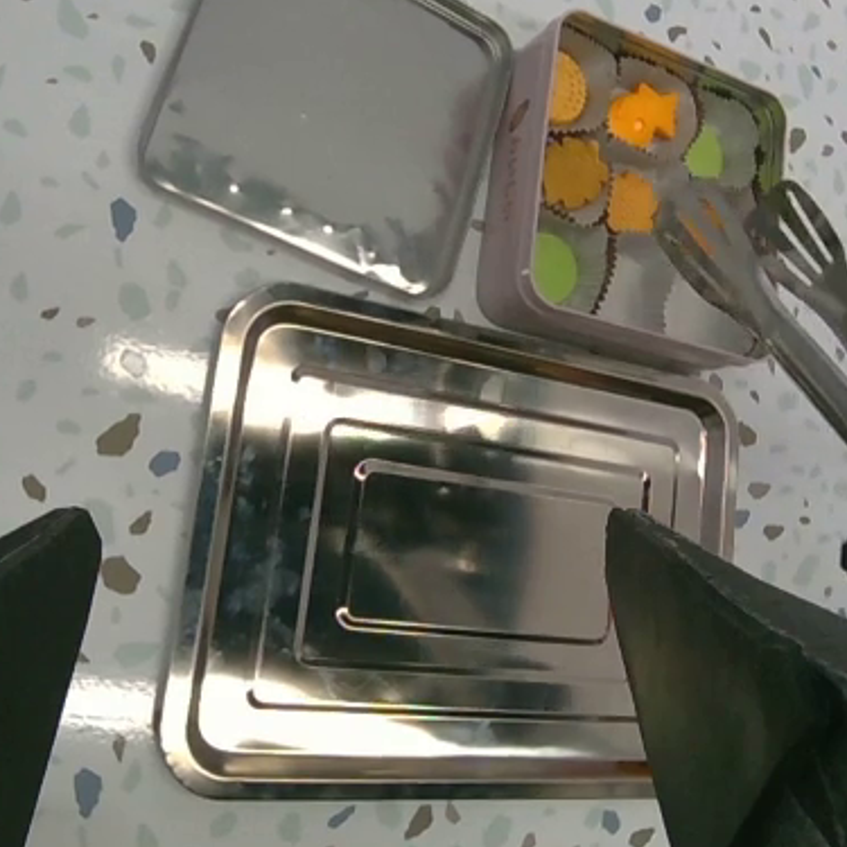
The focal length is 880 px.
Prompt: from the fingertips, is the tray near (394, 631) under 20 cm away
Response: No

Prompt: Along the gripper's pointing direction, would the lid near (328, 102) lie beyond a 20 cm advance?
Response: Yes

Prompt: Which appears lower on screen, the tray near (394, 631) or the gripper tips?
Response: The tray near (394, 631)

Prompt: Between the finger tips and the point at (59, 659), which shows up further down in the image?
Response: The point at (59, 659)

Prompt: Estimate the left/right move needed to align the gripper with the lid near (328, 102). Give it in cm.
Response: 2.7 cm to the left

